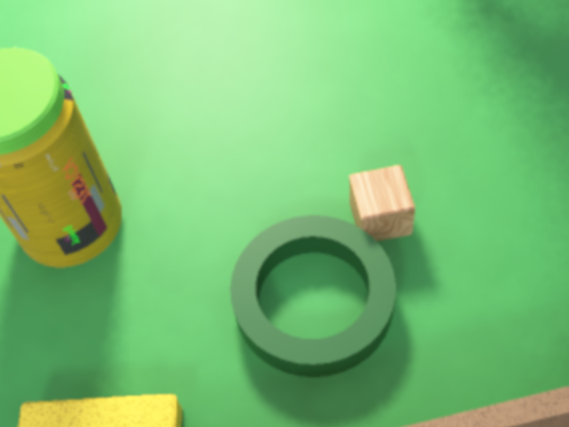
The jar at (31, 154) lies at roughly 0.465 meters from the camera.
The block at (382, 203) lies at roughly 0.546 meters from the camera.
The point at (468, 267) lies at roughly 0.558 meters from the camera.
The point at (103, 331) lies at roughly 0.550 meters from the camera.
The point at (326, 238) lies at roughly 0.551 meters from the camera.
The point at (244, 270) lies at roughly 0.540 meters from the camera.
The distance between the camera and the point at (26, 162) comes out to 0.467 meters.
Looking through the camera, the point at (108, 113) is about 0.652 meters away.
